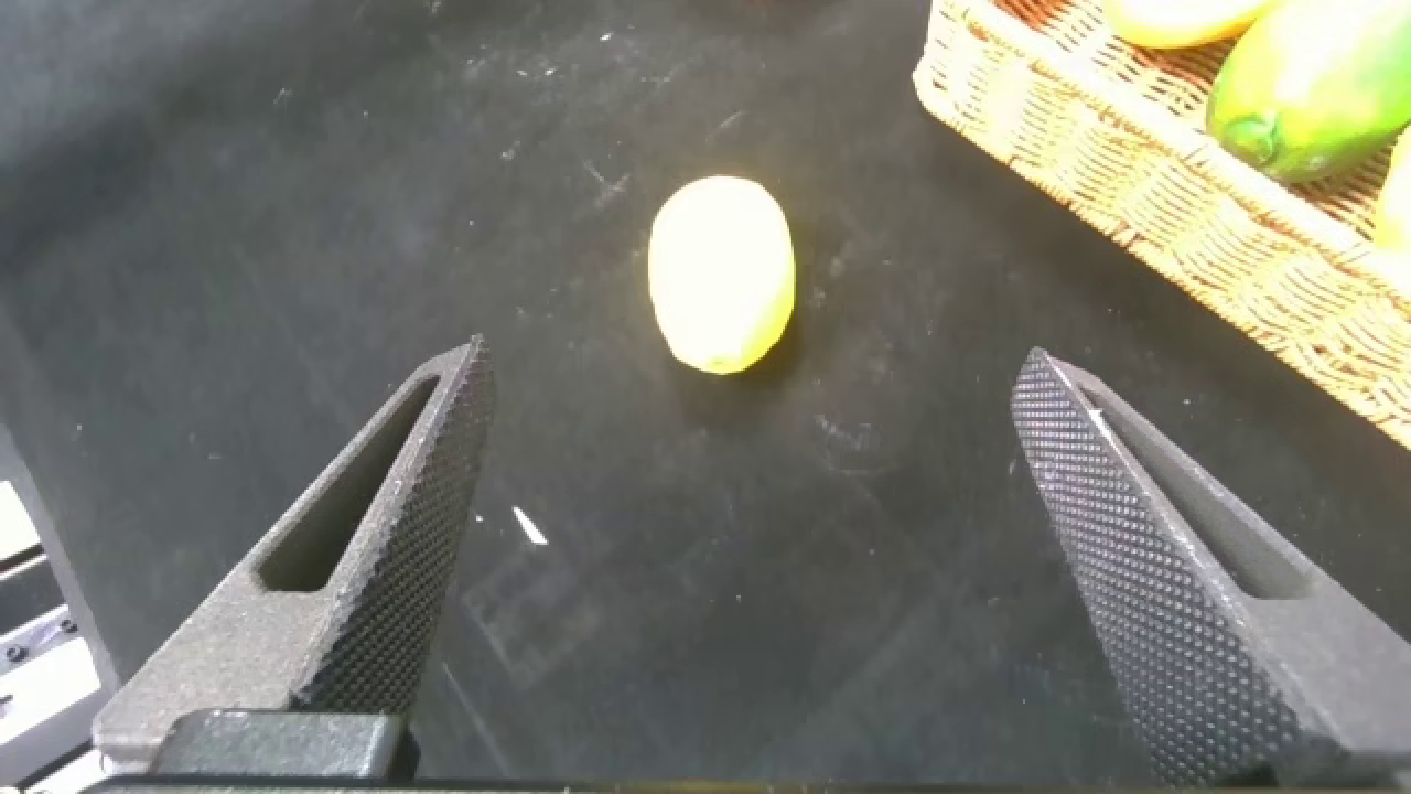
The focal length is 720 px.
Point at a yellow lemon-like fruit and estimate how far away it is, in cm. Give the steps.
Position in the image: (722, 245)
Edges: (722, 177), (722, 373)
Span in pixels = 373 - 177 = 196 px
Actual span ≈ 8.3 cm
Distance = focal length × actual span / span in pixels = 720 × 8.3 / 196 = 30.5 cm
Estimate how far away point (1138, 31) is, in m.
0.302
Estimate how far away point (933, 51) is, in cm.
31.5
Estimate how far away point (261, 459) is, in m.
0.352
